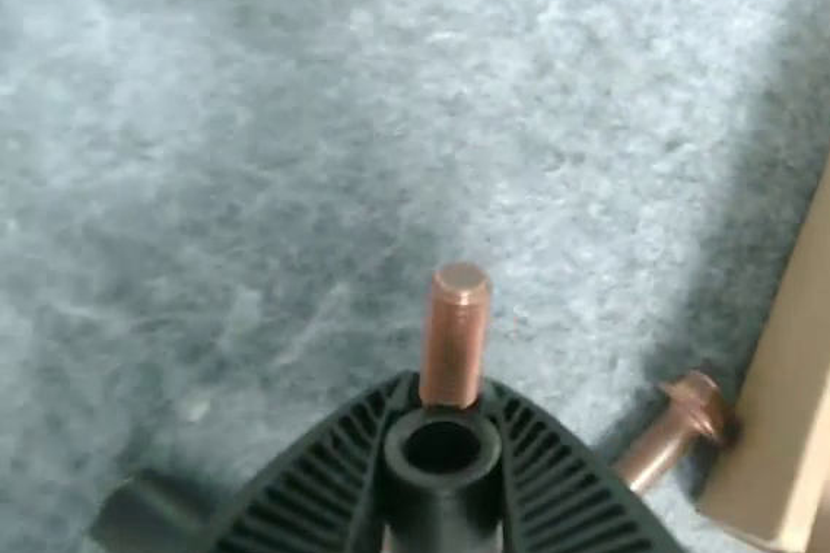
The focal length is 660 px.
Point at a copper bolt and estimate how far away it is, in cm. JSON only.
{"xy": [455, 311], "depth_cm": 9.6}
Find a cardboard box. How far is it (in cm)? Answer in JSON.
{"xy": [817, 329], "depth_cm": 13.9}
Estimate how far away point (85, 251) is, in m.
0.163
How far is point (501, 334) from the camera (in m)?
0.165
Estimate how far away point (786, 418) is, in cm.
13.6
